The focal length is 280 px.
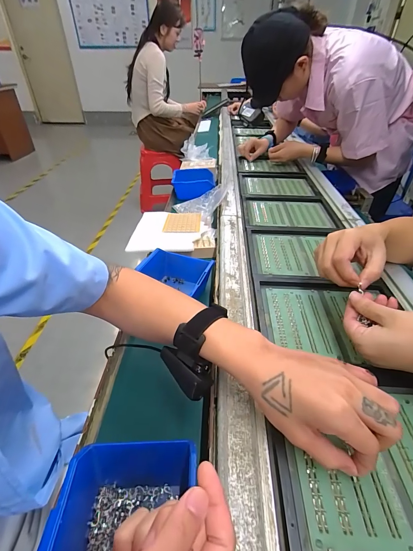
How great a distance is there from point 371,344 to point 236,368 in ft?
0.51

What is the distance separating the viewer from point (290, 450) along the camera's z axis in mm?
279

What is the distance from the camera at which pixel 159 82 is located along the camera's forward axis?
1.72 metres

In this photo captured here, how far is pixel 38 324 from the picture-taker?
1335 millimetres

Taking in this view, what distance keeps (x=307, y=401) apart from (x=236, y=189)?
0.66 metres

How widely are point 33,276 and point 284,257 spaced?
42.5cm

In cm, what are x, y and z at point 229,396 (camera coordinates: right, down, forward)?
(2.6, 13.4, 31.5)

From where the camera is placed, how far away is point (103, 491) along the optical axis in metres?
0.30

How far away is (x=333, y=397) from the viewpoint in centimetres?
22.9

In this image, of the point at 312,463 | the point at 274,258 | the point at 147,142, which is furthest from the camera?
the point at 147,142

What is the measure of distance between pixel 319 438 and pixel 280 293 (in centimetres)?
24.3

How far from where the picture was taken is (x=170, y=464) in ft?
0.98

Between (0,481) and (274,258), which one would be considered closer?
(0,481)

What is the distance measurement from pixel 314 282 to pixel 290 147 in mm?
648

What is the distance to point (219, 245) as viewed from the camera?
568 mm

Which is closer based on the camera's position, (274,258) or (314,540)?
(314,540)

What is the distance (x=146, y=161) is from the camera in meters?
2.11

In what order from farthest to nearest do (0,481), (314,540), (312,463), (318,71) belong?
(318,71) → (312,463) → (314,540) → (0,481)

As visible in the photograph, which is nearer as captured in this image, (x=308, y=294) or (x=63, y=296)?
(x=63, y=296)

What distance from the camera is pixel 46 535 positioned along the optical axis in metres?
0.23

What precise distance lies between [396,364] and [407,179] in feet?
7.58

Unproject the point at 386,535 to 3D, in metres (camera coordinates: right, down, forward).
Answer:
(0.148, 0.214, 0.233)

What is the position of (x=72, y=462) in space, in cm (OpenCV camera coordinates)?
(-12.7, 17.8, 26.8)
